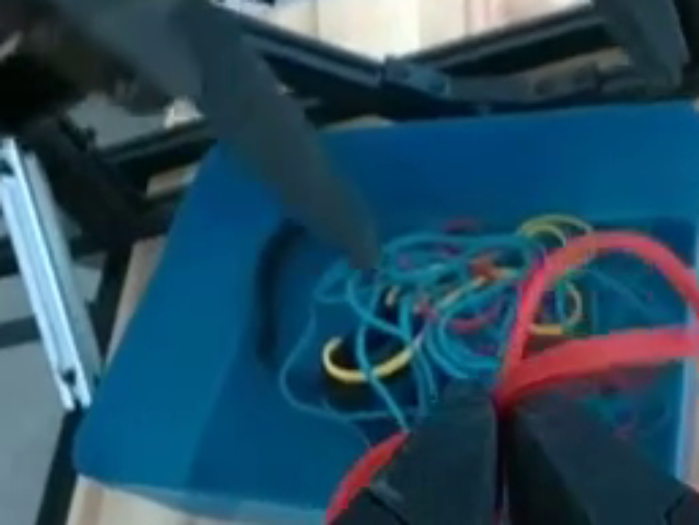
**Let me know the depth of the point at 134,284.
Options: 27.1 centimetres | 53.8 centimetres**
53.8 centimetres

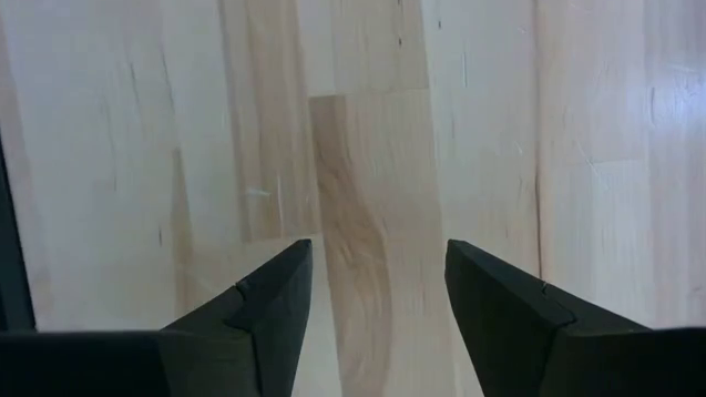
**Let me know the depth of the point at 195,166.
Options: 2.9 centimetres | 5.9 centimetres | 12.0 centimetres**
12.0 centimetres

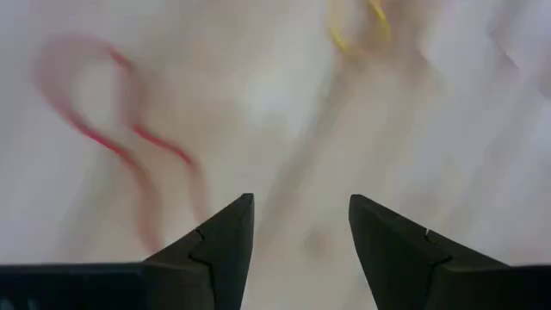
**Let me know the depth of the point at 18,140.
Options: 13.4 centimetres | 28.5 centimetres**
13.4 centimetres

